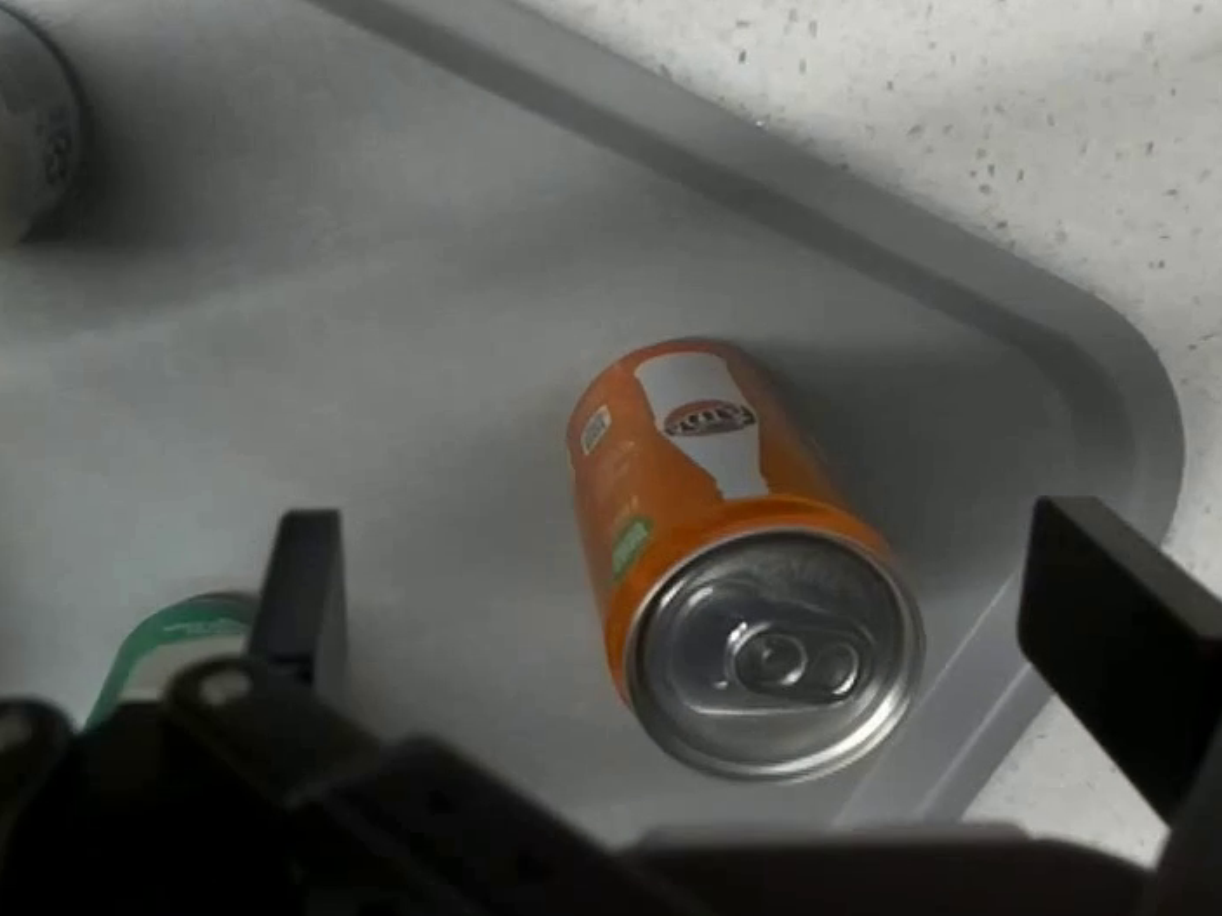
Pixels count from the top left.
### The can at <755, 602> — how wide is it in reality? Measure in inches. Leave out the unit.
2

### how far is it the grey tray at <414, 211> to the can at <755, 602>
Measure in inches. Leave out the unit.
5

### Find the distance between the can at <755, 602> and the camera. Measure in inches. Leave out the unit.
9

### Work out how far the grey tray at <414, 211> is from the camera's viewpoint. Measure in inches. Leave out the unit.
12

